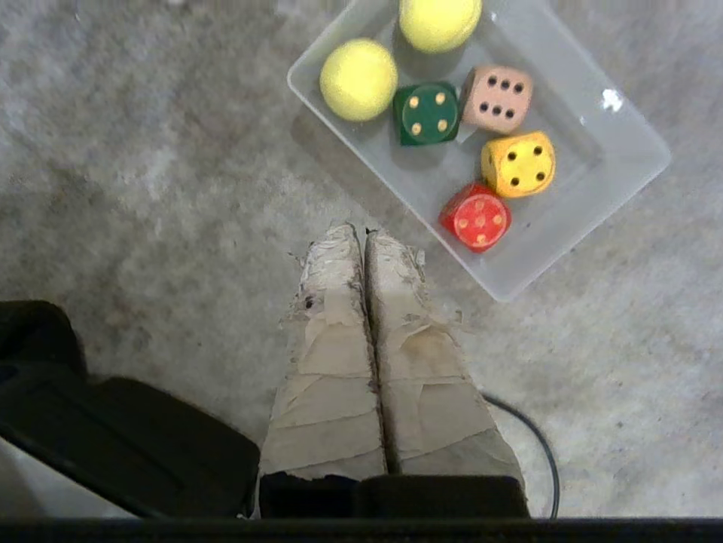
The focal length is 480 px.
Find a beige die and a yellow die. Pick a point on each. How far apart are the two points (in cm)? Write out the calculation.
Beige die: pixel (495, 93), depth ≈ 39.0 cm
Yellow die: pixel (519, 155), depth ≈ 40.0 cm
Gap across the image ≈ 5.3 cm
Depth gap = 40.0 − 39.0 = 1.0 cm
Straight-line distance = √(gap across the image² + depth gap²) = √(5.3² + 1.0²) = 5.4 cm
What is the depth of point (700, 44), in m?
0.42
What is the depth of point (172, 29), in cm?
44.0
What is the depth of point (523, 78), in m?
0.39
